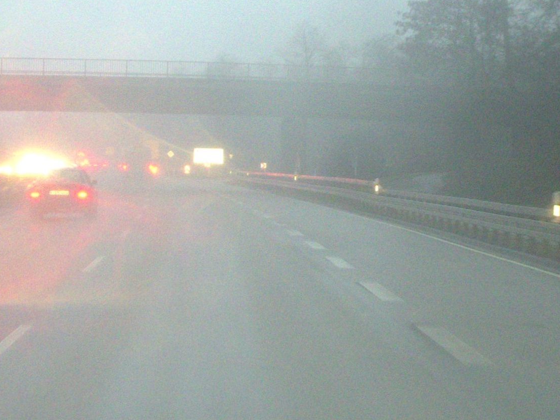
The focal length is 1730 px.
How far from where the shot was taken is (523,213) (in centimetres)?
3041

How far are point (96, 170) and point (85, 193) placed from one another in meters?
0.62

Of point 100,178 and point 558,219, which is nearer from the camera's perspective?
point 558,219

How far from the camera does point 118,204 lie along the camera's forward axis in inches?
1736

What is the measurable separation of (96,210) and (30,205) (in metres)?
1.69

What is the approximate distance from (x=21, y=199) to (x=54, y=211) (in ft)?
2.90

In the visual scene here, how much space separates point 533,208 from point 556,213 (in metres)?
0.42

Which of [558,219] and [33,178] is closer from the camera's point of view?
[558,219]

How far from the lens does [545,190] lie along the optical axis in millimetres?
30318

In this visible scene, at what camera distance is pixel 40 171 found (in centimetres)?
4379

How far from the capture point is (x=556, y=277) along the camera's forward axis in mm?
30271

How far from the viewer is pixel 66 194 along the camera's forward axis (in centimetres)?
4392

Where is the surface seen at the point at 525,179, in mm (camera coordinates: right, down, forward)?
(4318, -545, 30493)

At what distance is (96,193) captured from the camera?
44.1m

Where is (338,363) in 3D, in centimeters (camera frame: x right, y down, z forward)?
(44, 114, 1295)

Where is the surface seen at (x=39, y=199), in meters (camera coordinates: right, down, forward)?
(-6.13, -0.28, 43.87)

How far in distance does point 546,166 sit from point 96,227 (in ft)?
54.3

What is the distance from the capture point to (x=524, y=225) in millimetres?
30298

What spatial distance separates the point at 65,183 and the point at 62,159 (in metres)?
0.60

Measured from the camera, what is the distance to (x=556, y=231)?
30.3m
